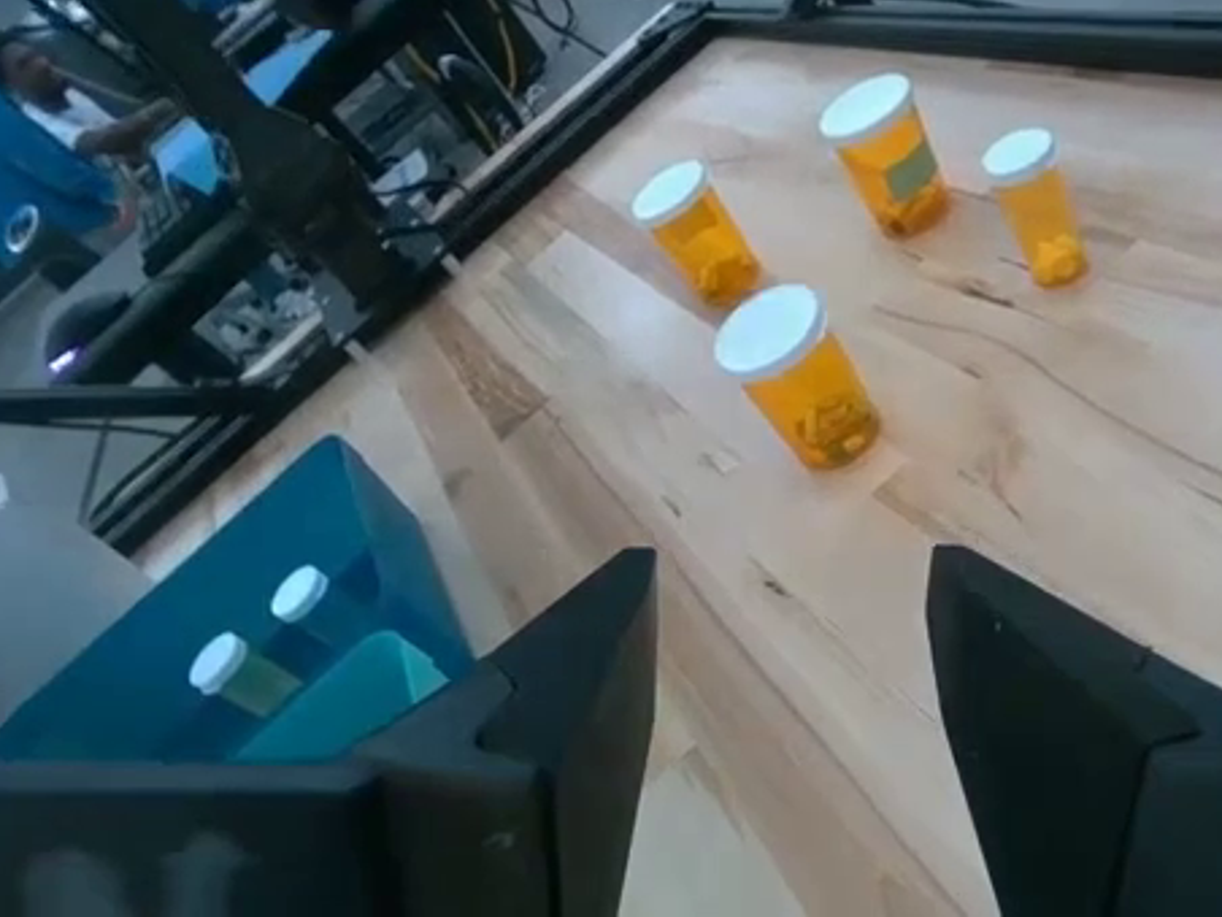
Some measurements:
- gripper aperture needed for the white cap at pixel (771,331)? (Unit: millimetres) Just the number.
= 44
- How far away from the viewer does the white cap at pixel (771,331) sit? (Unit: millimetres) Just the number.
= 333
